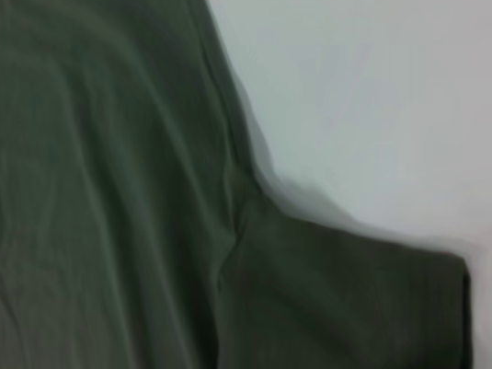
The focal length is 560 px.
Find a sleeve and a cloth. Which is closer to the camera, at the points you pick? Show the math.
Sleeve: at (314, 295), depth ≈ 24.0 cm
Cloth: at (92, 225), depth ≈ 36.3 cm
Compare the depths: 24.0 < 36.3
Closer to the camera: sleeve
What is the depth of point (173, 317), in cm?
29.0
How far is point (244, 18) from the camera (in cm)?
30.0
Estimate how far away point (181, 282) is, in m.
0.290
